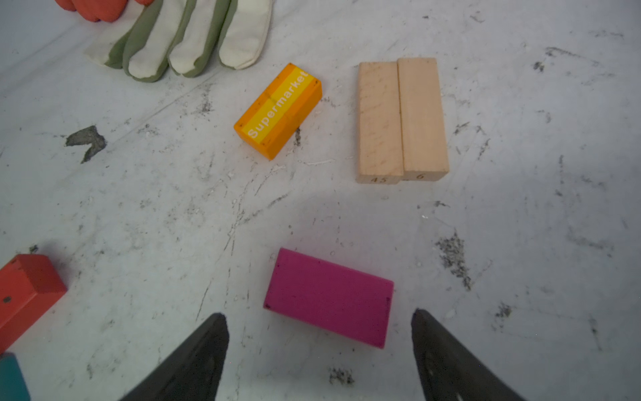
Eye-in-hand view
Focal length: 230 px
Prompt: If I rotate the picture 270 degrees clockwise, is the gripper above or below the tan bare-wood block at (379, 106)?
Response: below

Prompt: In a Cartesian frame with y pointing up over the image, would subtracting the y of the tan bare-wood block at (379, 106) from the y of the magenta painted wooden block at (335, 297) give a positive or negative number?
Response: negative

Prompt: After swapping the tan bare-wood block at (379, 106) with the orange block at (265, 127), is the tan bare-wood block at (379, 106) on the right or left side of the orange block at (265, 127), as seen by the camera?
Response: left

Prompt: In a y-up frame laid over the photo, is the y component of the offset vector from the magenta painted wooden block at (335, 297) toward the tan bare-wood block at (379, 106) positive or negative?
Response: positive

